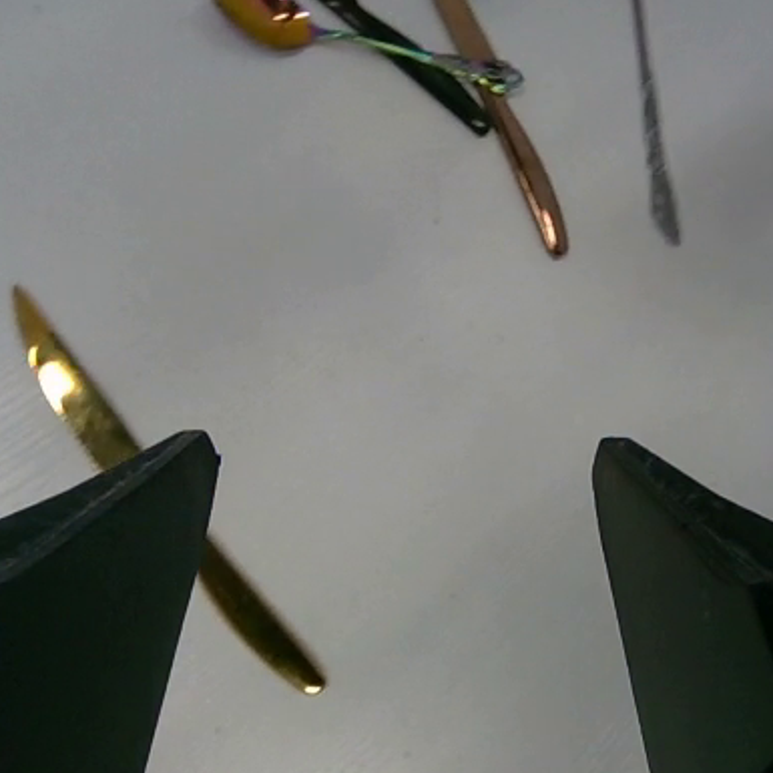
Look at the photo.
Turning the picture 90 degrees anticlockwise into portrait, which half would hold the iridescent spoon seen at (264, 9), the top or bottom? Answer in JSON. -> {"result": "bottom"}
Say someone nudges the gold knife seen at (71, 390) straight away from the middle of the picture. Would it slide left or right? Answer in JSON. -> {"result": "left"}
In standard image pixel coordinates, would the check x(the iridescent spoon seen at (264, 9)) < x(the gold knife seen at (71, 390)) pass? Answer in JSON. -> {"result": "no"}
